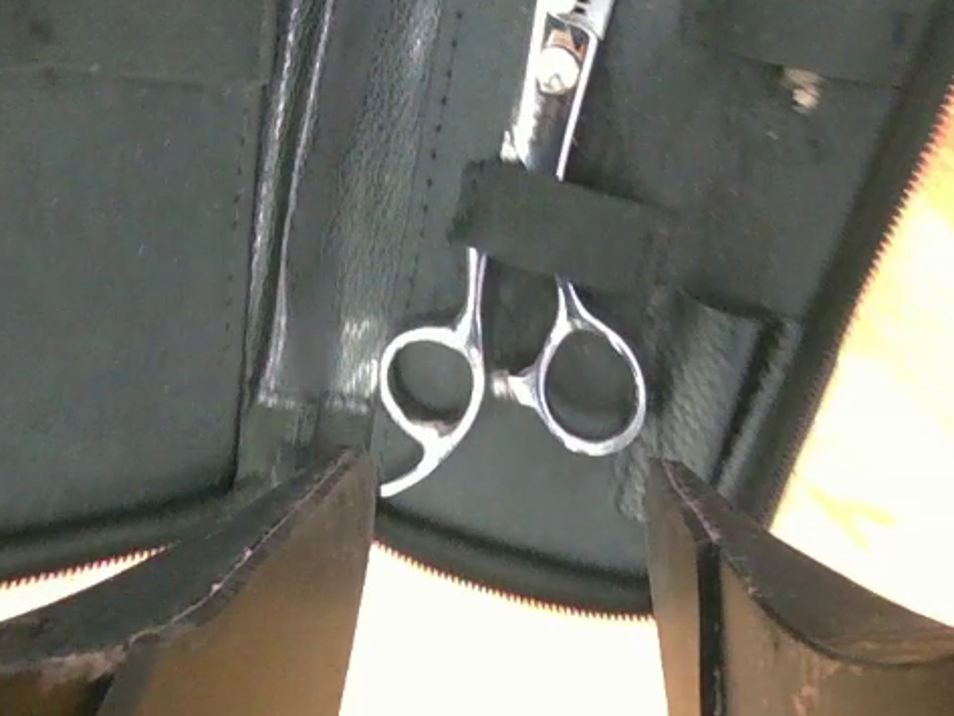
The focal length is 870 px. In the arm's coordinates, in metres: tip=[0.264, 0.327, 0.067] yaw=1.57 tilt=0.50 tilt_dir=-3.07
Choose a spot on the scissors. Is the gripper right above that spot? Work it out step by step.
Scissors: at (557, 91)
Spot straight below the gripper: (520, 384)
Gap right in the image ≈ 0.008 m
Gap up in the image ≈ 0.059 m
Image right, in the arm's axes = (cos(yaw), sin(yaw)) = (cos(1.57), sin(1.57)) = (0.001, 1.000)
Image up, in the arm's axes = (-sin(yaw), cos(yaw)) = (-1.000, 0.001)
Move = gap right × image right + gap up × image up = 0.008 × (0.001, 1.000) + 0.059 × (-1.000, 0.001) = (-0.059, 0.008) m
New position = tip + move = (0.264, 0.327) + (-0.059, 0.008) = (0.205, 0.335) m
Distance to move = √((-0.059)² + 0.008²) = 0.060 m
Lined up (within 0.02 m)? 0.060 ≥ 0.02, so no
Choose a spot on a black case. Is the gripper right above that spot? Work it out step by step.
Black case: at (154, 91)
Spot straight below the gripper: (520, 384)
Gap right in the image ≈ -0.065 m
Gap up in the image ≈ 0.061 m
Image right, in the arm's axes = (cos(yaw), sin(yaw)) = (cos(1.57), sin(1.57)) = (0.001, 1.000)
Image up, in the arm's axes = (-sin(yaw), cos(yaw)) = (-1.000, 0.001)
Move = gap right × image right + gap up × image up = -0.065 × (0.001, 1.000) + 0.061 × (-1.000, 0.001) = (-0.061, -0.065) m
New position = tip + move = (0.264, 0.327) + (-0.061, -0.065) = (0.203, 0.262) m
Distance to move = √((-0.061)² + (-0.065)²) = 0.089 m
Lined up (within 0.02 m)? 0.089 ≥ 0.02, so no
